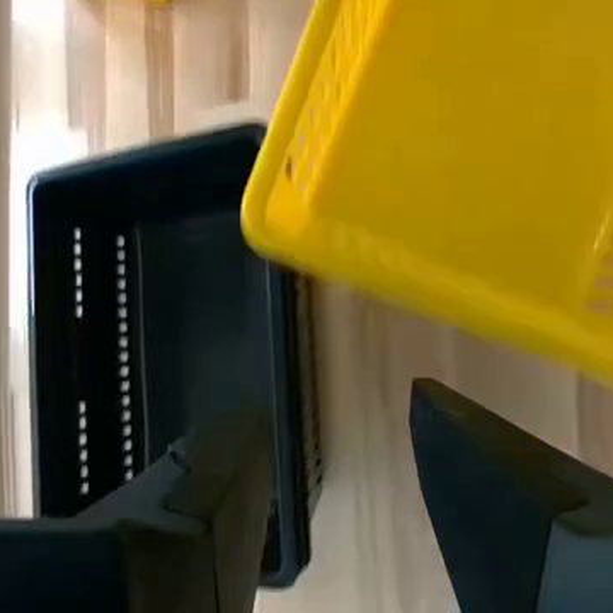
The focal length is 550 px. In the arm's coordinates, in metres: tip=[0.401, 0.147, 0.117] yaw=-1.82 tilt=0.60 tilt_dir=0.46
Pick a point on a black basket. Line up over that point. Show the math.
Black basket: at (171, 317)
Spot straight below the gripper: (453, 387)
Gap right in the picture: about -0.135 m
Gap up in the picture: about 0.034 m
Picture right, in the arm's axes = (cos(yaw), sin(yaw)) = (cos(-1.82), sin(-1.82)) = (-0.247, -0.969)
Picture up, in the arm's axes = (-sin(yaw), cos(yaw)) = (0.969, -0.247)
Move = gap right * picture right + gap up * picture up = -0.135 * (-0.247, -0.969) + 0.034 * (0.969, -0.247) = (0.066, 0.122) m
New position = tip + move = (0.401, 0.147) + (0.066, 0.122) = (0.467, 0.269) m
Distance to move = sqrt(0.066^2 + 0.122^2) = 0.139 m
Lined up to begin with (within 0.02 m)? 0.139 >= 0.02, so no
